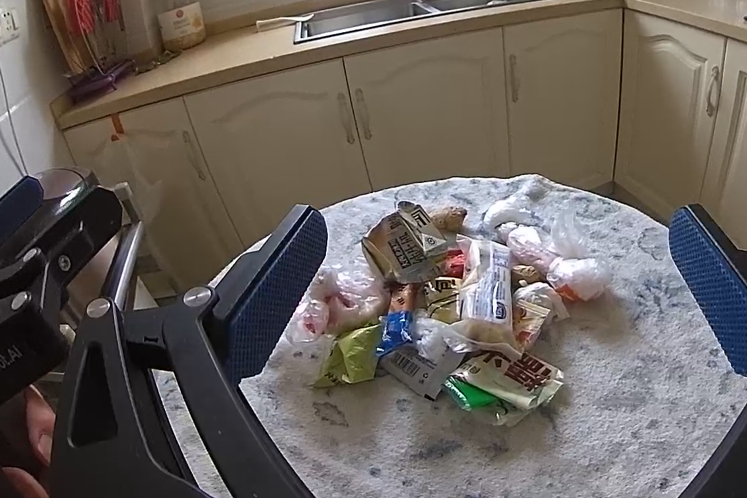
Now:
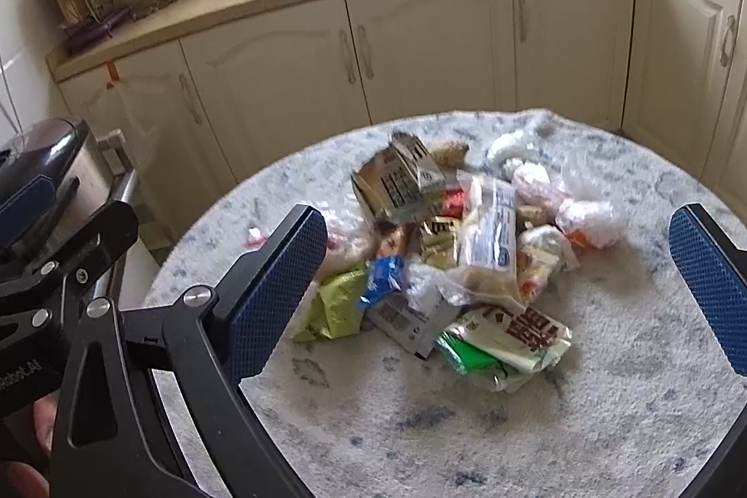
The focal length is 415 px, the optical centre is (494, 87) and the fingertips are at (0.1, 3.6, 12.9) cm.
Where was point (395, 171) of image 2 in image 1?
[401, 236]
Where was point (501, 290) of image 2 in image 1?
[499, 339]
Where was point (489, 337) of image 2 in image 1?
[490, 379]
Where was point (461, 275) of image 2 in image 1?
[464, 327]
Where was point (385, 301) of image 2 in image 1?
[397, 351]
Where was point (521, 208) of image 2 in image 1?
[515, 267]
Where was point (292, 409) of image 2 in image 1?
[315, 446]
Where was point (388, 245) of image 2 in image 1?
[397, 302]
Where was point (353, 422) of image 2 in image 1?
[371, 456]
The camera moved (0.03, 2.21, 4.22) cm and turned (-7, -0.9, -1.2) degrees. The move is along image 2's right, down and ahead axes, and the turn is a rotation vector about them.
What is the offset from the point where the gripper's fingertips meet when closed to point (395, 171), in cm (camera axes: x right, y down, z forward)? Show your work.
Same point in image 1: (401, 236)
Lens distortion: too large to triangulate
Estimated depth: about 33.8 cm
Right of the camera: about -8.3 cm
Down from the camera: about 7.1 cm
From the fingertips = (right, down, depth) - fingertips = (-8.3, 7.1, 33.8) - (0.1, 3.6, 12.9) = (-8.4, 3.5, 20.9) cm
Between the fingers? no
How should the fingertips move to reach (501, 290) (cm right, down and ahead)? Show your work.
Same point in image 1: (499, 339)
Lens distortion: too large to triangulate
Estimated depth: about 24.5 cm
Right of the camera: about 0.4 cm
Down from the camera: about 13.1 cm
From the fingertips = (right, down, depth) - fingertips = (0.4, 13.1, 24.5) - (0.1, 3.6, 12.9) = (0.3, 9.5, 11.6) cm
Between the fingers? no
